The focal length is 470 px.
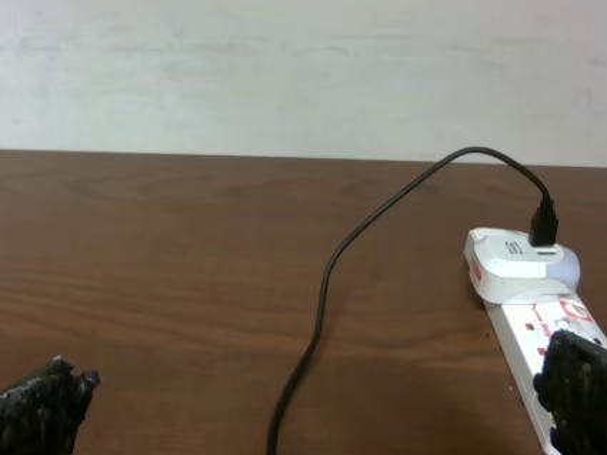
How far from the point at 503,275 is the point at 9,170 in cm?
60.3

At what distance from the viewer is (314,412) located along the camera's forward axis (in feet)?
0.944

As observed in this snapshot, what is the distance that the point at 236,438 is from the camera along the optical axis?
0.272m

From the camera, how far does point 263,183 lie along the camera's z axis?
0.563 metres

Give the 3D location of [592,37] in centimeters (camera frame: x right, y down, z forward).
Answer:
(32.8, -21.6, 52.5)

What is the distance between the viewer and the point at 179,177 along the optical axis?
579 mm

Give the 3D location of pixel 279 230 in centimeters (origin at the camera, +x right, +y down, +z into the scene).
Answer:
(-2.5, 0.3, 47.1)

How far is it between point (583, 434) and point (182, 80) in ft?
1.946

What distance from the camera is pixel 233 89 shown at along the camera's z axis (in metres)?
0.587

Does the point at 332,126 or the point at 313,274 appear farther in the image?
the point at 332,126

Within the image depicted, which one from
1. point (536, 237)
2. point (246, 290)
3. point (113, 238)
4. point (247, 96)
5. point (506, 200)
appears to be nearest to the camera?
point (536, 237)

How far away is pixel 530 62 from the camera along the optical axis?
543mm

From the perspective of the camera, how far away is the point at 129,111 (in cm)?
61.6

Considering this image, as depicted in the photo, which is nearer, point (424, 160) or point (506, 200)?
point (506, 200)

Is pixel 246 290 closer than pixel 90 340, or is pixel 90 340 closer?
pixel 90 340

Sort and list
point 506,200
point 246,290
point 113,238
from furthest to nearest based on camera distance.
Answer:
point 506,200 → point 113,238 → point 246,290

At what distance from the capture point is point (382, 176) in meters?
0.578

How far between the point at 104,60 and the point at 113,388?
445 mm

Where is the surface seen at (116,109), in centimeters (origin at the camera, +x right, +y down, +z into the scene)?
(-25.2, -16.0, 61.5)

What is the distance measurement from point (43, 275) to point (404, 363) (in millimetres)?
316

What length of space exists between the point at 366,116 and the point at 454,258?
0.800 ft

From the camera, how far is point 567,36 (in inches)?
20.72

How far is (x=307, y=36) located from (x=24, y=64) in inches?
14.80
